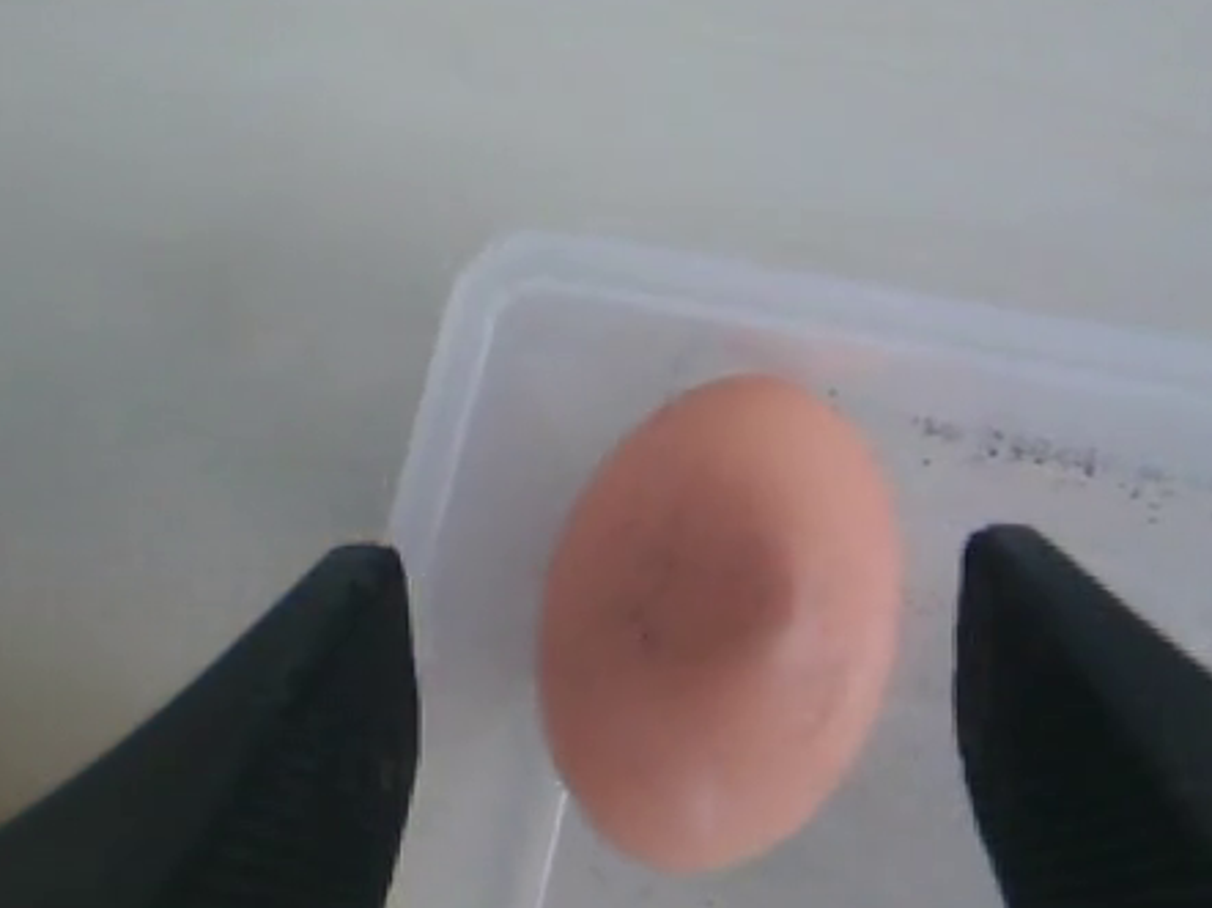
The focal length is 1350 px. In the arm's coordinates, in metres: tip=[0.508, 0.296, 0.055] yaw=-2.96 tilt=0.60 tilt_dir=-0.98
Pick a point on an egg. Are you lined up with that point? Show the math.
Egg: at (725, 615)
Spot straight below the gripper: (742, 619)
Gap right in the picture ≈ -0.002 m
Gap up in the picture ≈ 0.000 m
Picture right, in the arm's axes = (cos(yaw), sin(yaw)) = (cos(-2.96), sin(-2.96)) = (-0.984, -0.181)
Picture up, in the arm's axes = (-sin(yaw), cos(yaw)) = (0.181, -0.984)
Move = gap right × picture right + gap up × picture up = -0.002 × (-0.984, -0.181) + 0.000 × (0.181, -0.984) = (0.002, 0.000) m
Goal = tip + move = (0.508, 0.296) + (0.002, 0.000) = (0.510, 0.296) m
Distance to move = √(0.002² + 0.000²) = 0.002 m
Lined up (within 0.02 m)? 0.002 < 0.02, so yes
